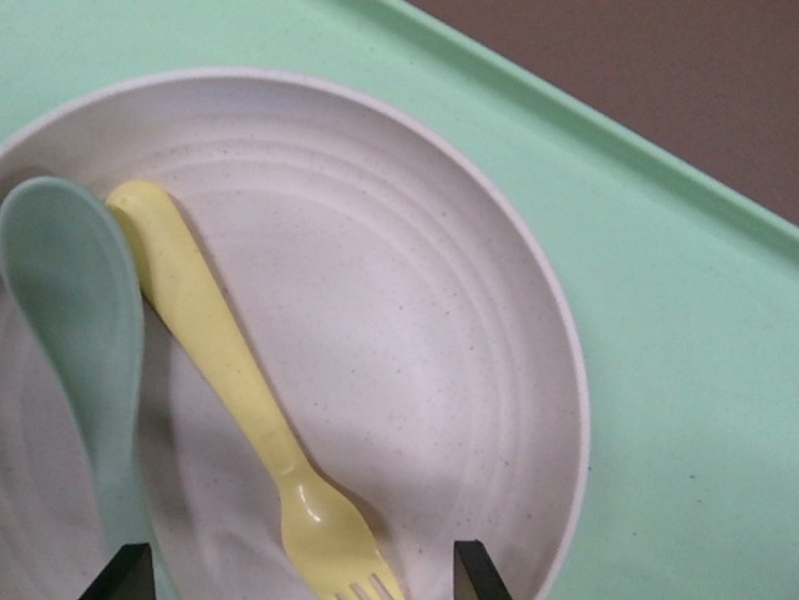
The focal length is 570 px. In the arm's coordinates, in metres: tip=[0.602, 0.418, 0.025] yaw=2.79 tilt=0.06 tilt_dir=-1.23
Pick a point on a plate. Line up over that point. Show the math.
Plate: pixel (457, 326)
Going straight down, the gripper lands at: (307, 553)
Offset right in the picture ≈ 0.047 m
Offset up in the picture ≈ 0.067 m
Picture right, in the arm's axes = (cos(yaw), sin(yaw)) = (cos(2.79), sin(2.79)) = (-0.939, 0.344)
Picture up, in the arm's axes = (-sin(yaw), cos(yaw)) = (-0.344, -0.939)
Move = offset right × picture right + offset up × picture up = 0.047 × (-0.939, 0.344) + 0.067 × (-0.344, -0.939) = (-0.067, -0.047) m
Goal = tip + move = (0.602, 0.418) + (-0.067, -0.047) = (0.535, 0.371) m
Length of the move = √((-0.067)² + (-0.047)²) = 0.082 m
Lined up before moving (within 0.02 m)? 0.082 ≥ 0.02, so no
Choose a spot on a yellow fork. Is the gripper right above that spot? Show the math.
Yellow fork: pixel (238, 384)
Going straight down, the gripper lands at: (307, 553)
Offset right in the picture ≈ -0.021 m
Offset up in the picture ≈ 0.051 m
Picture right, in the arm's axes = (cos(yaw), sin(yaw)) = (cos(2.79), sin(2.79)) = (-0.939, 0.344)
Picture up, in the arm's axes = (-sin(yaw), cos(yaw)) = (-0.344, -0.939)
Move = offset right × picture right + offset up × picture up = -0.021 × (-0.939, 0.344) + 0.051 × (-0.344, -0.939) = (0.002, -0.055) m
Goal = tip + move = (0.602, 0.418) + (0.002, -0.055) = (0.604, 0.363) m
Length of the move = √(0.002² + (-0.055)²) = 0.055 m
Lined up (within 0.02 m)? 0.055 ≥ 0.02, so no
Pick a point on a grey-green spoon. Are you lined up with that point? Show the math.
Grey-green spoon: pixel (74, 326)
Going straight down, the gripper lands at: (307, 553)
Offset right in the picture ≈ -0.065 m
Offset up in the picture ≈ 0.069 m
Picture right, in the arm's axes = (cos(yaw), sin(yaw)) = (cos(2.79), sin(2.79)) = (-0.939, 0.344)
Picture up, in the arm's axes = (-sin(yaw), cos(yaw)) = (-0.344, -0.939)
Move = offset right × picture right + offset up × picture up = -0.065 × (-0.939, 0.344) + 0.069 × (-0.344, -0.939) = (0.037, -0.087) m
Goal = tip + move = (0.602, 0.418) + (0.037, -0.087) = (0.639, 0.331) m
Length of the move = √(0.037² + (-0.087)²) = 0.095 m
Lined up (within 0.02 m)? 0.095 ≥ 0.02, so no
